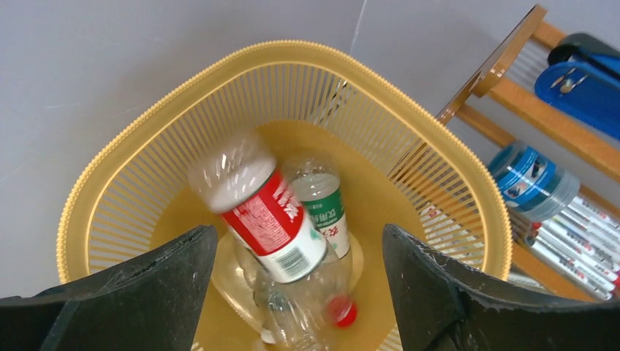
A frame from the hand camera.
measured depth of the spot at pixel (x=368, y=48) ... 54 cm
distance from camera to the spot at pixel (x=182, y=219) ... 31 cm
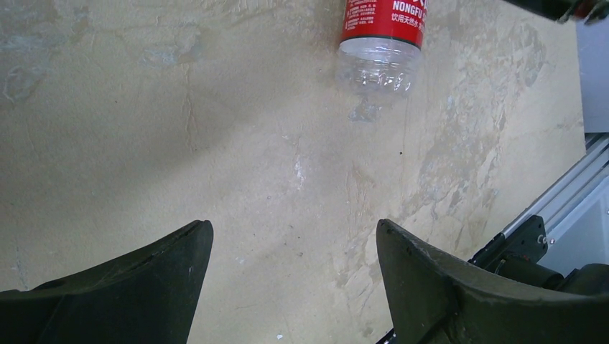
measured depth of the spot at pixel (x=511, y=226) ... 42 cm
distance from camera to the spot at pixel (x=572, y=256) ... 51 cm
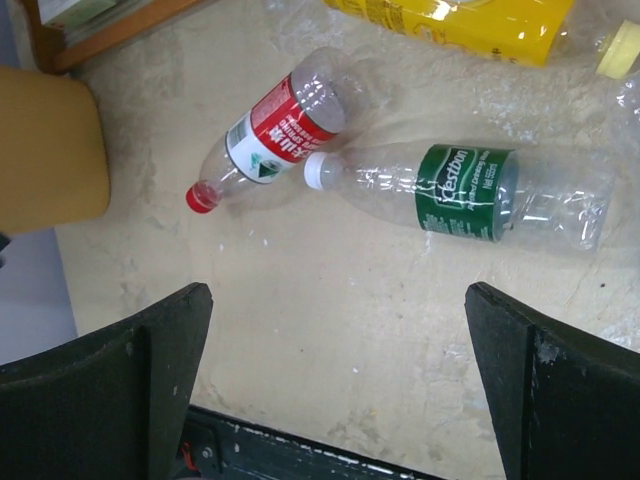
measured depth of the spot at pixel (x=425, y=276) ... 37 cm
distance from camera to the spot at pixel (x=95, y=96) ... 61 cm
